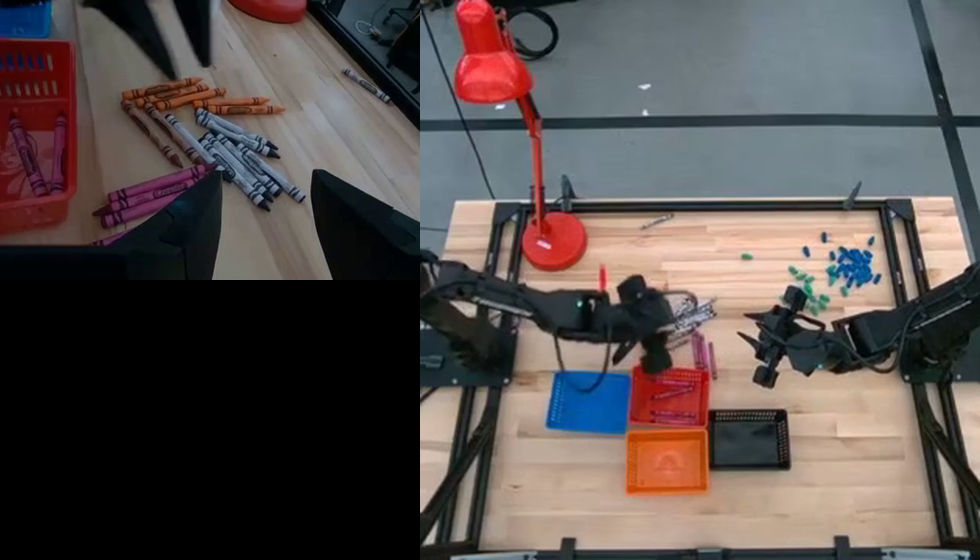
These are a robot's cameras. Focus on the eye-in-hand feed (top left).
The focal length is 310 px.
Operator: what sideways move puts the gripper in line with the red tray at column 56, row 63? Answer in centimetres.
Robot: Just about 16.6 centimetres left.
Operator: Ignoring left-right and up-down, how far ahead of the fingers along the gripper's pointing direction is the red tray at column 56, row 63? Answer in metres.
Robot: 0.167 metres more.
